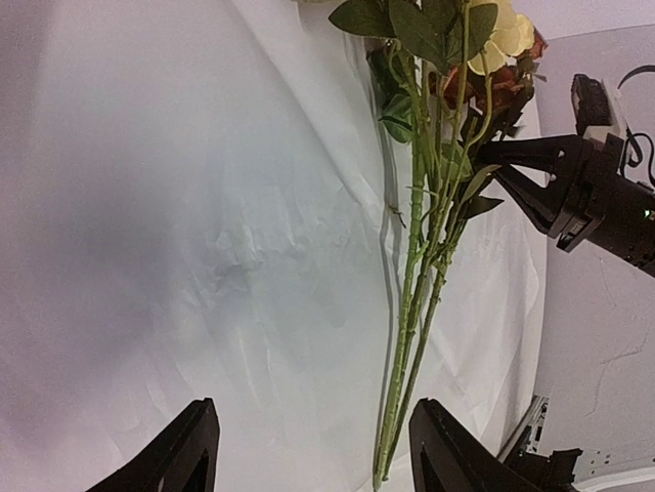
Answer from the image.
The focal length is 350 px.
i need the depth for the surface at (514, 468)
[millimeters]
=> approx. 446 millimeters
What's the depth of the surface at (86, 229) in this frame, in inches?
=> approx. 4.0 inches
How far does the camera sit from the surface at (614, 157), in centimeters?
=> approx. 16.6 centimeters
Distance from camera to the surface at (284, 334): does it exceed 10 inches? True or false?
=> false
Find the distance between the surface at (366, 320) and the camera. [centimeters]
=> approx. 20.0 centimeters
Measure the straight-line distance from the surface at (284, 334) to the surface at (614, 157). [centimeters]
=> approx. 23.1 centimeters
